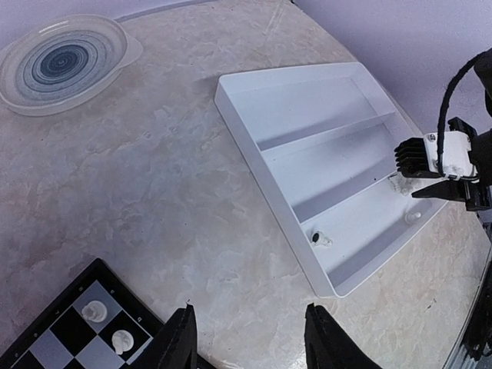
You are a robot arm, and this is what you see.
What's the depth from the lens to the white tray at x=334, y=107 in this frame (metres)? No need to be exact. 0.38 m.
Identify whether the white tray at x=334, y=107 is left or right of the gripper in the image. Right.
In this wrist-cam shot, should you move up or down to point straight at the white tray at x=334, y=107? Up.
